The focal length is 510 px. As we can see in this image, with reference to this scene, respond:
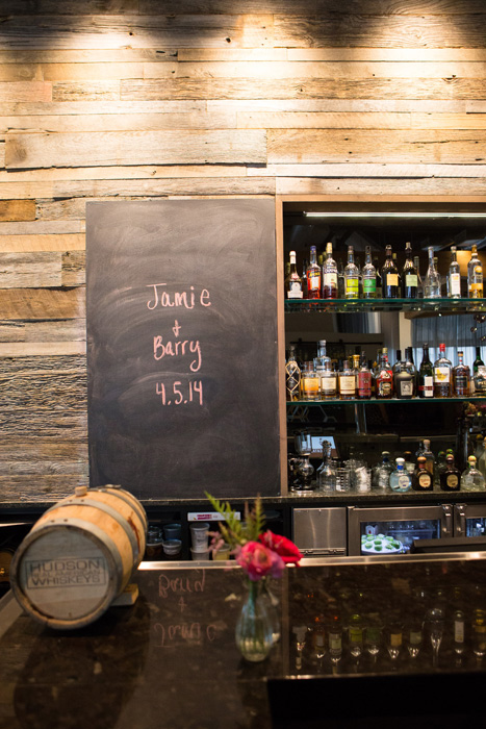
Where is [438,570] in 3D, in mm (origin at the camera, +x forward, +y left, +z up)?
(1528, -590, -620)

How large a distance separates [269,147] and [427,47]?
1085 mm

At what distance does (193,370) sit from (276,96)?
5.25ft

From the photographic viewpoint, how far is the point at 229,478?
2.70 metres

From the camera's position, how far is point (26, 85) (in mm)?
2838

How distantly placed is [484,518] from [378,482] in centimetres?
58

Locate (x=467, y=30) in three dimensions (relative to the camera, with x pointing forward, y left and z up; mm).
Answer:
(2893, -1283, 1904)

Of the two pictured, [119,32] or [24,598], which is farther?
[119,32]

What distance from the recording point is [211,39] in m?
2.82

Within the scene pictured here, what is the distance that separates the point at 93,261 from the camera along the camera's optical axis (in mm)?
2730

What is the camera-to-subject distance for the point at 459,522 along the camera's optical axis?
272cm

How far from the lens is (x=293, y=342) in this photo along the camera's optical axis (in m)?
3.07

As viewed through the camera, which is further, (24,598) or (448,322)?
(448,322)

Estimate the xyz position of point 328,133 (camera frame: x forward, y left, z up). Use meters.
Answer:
(2.84, -0.48, 1.29)

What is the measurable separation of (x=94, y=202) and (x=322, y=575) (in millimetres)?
2220

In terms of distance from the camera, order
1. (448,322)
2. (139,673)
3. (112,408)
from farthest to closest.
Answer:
(448,322) > (112,408) > (139,673)

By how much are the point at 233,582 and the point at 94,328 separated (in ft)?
5.53

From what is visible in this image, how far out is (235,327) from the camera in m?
2.72

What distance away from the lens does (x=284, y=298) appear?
111 inches

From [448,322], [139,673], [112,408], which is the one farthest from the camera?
[448,322]

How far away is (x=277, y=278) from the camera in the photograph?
2.75 m

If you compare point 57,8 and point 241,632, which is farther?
point 57,8

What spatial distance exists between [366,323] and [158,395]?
136 centimetres
